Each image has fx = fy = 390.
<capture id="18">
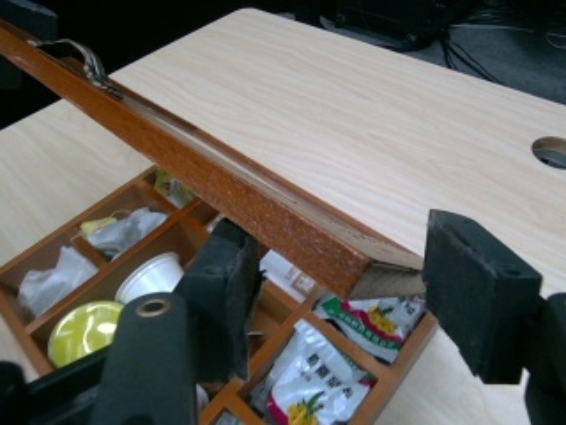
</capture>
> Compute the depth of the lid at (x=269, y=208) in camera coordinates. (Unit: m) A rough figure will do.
0.08m
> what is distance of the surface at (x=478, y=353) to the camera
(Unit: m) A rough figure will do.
0.07m
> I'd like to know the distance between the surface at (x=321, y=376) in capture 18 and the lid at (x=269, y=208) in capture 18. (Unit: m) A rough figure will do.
0.17m
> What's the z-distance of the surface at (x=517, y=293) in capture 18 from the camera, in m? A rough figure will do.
0.06m
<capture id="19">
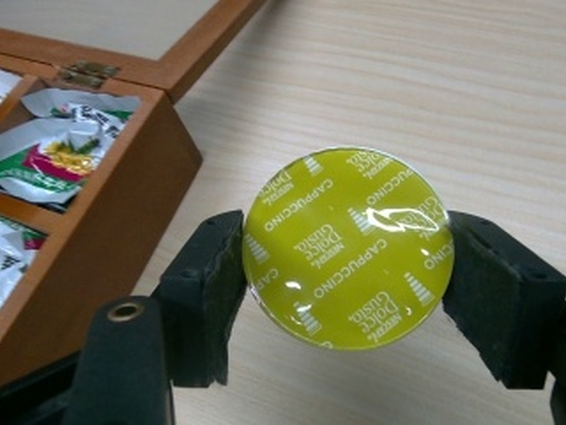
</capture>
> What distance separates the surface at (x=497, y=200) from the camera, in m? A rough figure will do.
0.17m
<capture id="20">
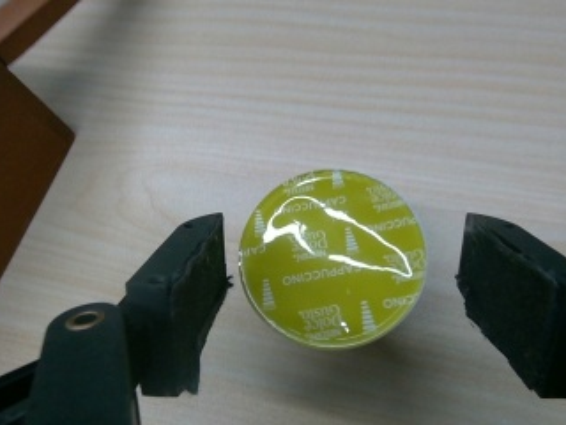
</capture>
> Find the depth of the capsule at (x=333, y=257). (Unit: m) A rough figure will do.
0.11m
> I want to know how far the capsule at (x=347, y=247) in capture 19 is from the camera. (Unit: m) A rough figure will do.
0.08m
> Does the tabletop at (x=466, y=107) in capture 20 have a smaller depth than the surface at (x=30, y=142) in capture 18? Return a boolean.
true
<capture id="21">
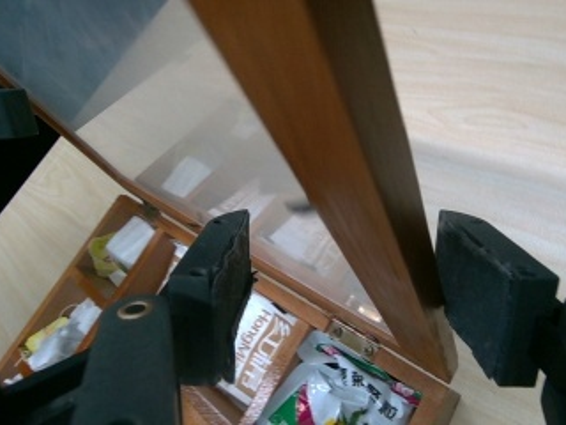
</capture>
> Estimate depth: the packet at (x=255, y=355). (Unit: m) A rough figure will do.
0.20m
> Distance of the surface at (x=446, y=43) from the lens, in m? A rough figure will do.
0.28m
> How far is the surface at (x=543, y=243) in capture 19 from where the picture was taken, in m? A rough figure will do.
0.16m
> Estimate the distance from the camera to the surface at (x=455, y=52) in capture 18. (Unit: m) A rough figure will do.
1.57m
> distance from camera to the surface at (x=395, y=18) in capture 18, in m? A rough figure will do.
1.62m
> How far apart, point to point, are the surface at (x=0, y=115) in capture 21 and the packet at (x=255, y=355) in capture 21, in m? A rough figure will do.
0.17m
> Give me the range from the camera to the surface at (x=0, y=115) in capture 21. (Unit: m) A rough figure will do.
0.19m
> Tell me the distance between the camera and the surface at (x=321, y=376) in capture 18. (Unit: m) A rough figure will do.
0.22m
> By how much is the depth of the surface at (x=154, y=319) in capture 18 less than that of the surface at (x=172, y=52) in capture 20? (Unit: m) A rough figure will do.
0.14m
